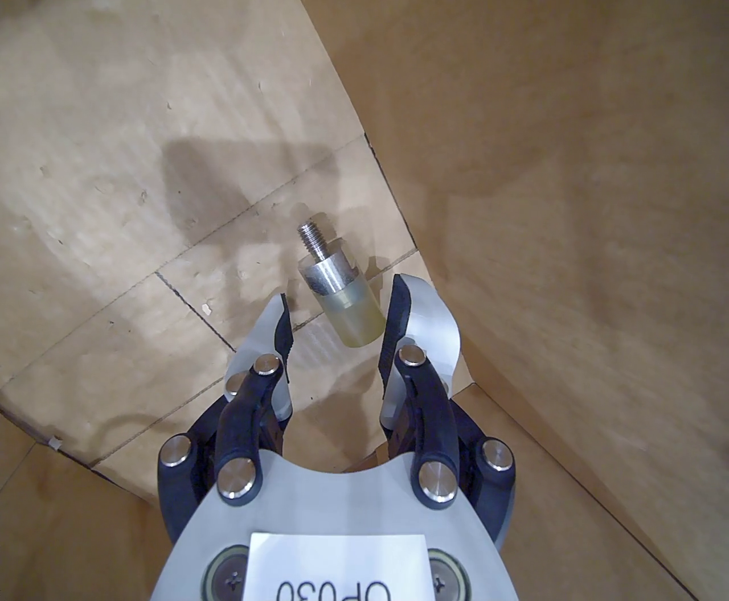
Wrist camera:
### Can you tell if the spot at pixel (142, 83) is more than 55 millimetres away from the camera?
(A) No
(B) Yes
(B)

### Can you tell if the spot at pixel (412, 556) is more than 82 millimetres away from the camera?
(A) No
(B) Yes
(A)

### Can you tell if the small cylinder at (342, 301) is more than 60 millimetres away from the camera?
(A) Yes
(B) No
(A)

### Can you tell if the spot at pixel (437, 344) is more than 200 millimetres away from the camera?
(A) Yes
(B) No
(B)

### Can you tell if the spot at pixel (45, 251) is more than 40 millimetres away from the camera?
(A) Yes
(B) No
(A)

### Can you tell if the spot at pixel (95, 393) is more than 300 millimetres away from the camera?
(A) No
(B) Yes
(A)

